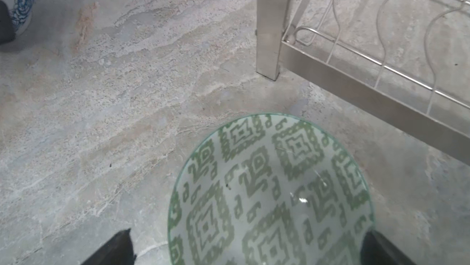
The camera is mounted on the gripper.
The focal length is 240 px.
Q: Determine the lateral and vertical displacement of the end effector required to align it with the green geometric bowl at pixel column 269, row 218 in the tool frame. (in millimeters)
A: Right: 19 millimeters and down: 73 millimeters
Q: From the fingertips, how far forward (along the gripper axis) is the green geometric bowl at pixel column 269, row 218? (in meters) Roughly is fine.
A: 0.07 meters
